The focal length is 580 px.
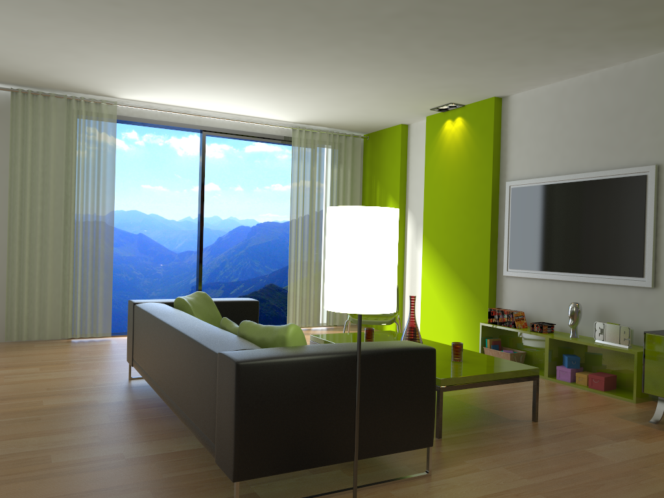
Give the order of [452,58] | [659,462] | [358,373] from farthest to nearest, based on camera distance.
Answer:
1. [452,58]
2. [659,462]
3. [358,373]

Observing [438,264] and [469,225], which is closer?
[469,225]

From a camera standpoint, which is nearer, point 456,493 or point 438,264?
point 456,493

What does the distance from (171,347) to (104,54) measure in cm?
285

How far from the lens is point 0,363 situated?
16.2ft

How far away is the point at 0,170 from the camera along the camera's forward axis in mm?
5891

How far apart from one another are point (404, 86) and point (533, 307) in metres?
2.43

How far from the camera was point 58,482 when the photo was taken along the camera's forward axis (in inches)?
101

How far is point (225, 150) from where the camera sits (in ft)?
43.2

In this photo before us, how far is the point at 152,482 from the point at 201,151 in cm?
494

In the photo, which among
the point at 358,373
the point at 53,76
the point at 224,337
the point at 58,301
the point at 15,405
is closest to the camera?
the point at 358,373

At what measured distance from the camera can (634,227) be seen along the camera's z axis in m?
4.51

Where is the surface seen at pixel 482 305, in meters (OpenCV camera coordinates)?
(1.54, 0.58, 5.86)

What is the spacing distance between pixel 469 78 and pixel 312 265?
326 centimetres

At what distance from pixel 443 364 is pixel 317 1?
2450 mm

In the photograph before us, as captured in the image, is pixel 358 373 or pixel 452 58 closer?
pixel 358 373

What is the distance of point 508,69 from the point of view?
193 inches

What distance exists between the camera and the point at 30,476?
8.64 ft

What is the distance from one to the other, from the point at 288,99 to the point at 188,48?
5.49 ft

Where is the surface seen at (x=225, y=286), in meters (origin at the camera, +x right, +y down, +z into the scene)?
(-2.45, 0.86, 13.22)

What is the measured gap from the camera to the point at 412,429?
2687 millimetres

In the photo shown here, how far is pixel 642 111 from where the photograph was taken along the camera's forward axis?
4.51 metres

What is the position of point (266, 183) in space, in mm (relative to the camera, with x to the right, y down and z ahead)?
(-1510, -1525, 13328)
